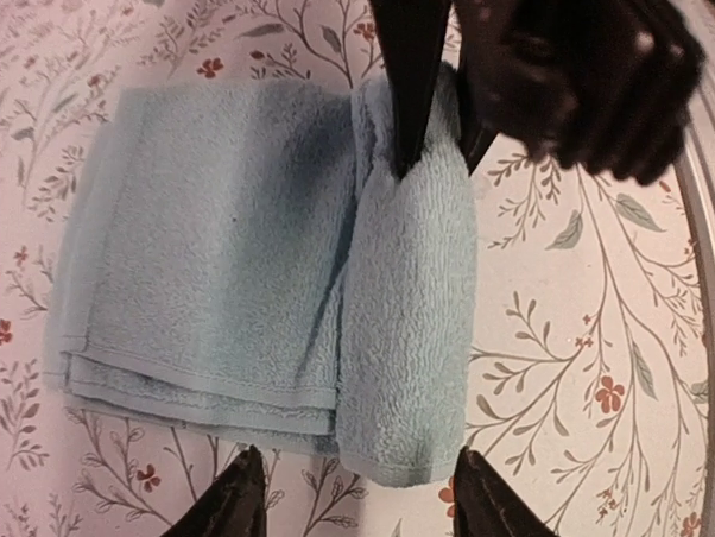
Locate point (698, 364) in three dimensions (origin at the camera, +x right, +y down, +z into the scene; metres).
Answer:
(0.170, 0.048, 0.149)

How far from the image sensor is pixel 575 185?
0.588ft

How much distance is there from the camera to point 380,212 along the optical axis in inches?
5.64

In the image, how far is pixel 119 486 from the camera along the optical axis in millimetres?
144

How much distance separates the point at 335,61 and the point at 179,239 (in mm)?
128

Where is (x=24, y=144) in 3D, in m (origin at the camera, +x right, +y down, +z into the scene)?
(-0.231, -0.085, 0.206)

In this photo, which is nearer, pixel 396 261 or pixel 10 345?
pixel 396 261

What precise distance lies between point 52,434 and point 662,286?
311mm

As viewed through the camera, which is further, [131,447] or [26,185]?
[26,185]

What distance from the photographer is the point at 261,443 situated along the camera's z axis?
150mm

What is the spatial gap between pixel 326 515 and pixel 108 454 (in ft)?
0.34

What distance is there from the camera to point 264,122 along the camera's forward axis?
0.18 m

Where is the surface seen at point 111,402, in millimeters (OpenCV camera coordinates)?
(-113, 61, 155)

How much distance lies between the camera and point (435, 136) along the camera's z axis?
0.14 meters

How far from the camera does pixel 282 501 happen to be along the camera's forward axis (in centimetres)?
14.3

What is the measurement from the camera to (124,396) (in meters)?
0.16

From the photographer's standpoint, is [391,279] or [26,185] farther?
[26,185]

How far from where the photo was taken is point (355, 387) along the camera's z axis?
125mm

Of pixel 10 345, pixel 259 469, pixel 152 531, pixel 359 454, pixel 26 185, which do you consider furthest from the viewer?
pixel 26 185

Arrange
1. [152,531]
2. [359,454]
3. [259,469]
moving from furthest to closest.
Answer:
[152,531] > [359,454] > [259,469]

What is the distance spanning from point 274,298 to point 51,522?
0.17 meters

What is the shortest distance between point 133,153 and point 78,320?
0.308 feet

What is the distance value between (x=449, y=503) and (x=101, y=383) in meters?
0.16
